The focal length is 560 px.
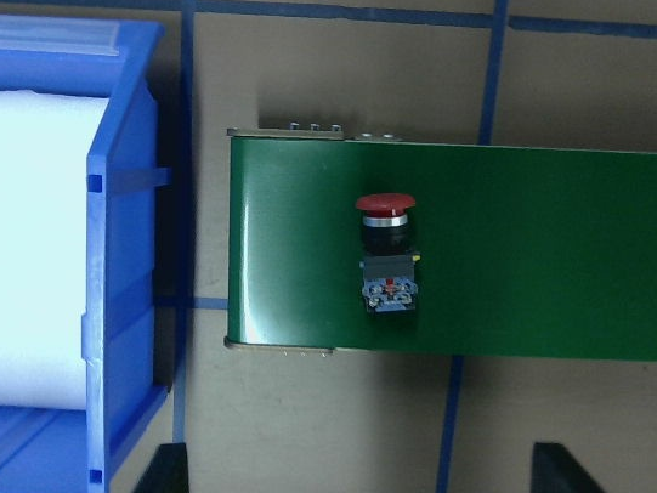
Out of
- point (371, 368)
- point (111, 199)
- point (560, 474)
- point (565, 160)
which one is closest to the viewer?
point (560, 474)

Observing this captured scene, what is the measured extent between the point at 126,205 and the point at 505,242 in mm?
268

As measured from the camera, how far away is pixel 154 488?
12.0cm

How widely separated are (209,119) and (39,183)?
0.461 ft

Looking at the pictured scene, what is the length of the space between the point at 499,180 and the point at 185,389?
0.317 m

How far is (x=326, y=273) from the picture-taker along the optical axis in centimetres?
41.0

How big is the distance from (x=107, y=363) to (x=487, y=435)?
0.332 metres

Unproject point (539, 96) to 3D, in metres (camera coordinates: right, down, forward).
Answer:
(0.168, -0.119, 0.452)

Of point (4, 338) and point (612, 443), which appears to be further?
point (612, 443)

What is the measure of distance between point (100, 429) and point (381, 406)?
0.241m

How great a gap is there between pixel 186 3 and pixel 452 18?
8.20 inches

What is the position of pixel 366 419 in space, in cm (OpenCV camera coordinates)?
(3.3, 15.4, 50.1)

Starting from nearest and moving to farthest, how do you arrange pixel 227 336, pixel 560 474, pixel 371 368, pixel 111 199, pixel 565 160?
pixel 560 474 → pixel 111 199 → pixel 565 160 → pixel 227 336 → pixel 371 368

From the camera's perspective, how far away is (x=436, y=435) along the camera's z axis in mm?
502

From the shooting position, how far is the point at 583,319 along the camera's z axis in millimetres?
415

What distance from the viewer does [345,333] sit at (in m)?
0.415

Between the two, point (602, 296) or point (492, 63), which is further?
point (492, 63)

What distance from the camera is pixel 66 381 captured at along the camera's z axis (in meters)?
0.462

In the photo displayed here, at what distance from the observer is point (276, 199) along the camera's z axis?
40.0cm

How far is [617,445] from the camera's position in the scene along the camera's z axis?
0.503 metres

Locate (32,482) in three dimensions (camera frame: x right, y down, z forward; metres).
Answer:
(-0.199, 0.159, 0.374)

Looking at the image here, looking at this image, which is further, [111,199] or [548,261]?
[548,261]

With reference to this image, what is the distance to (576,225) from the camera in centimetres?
40.4
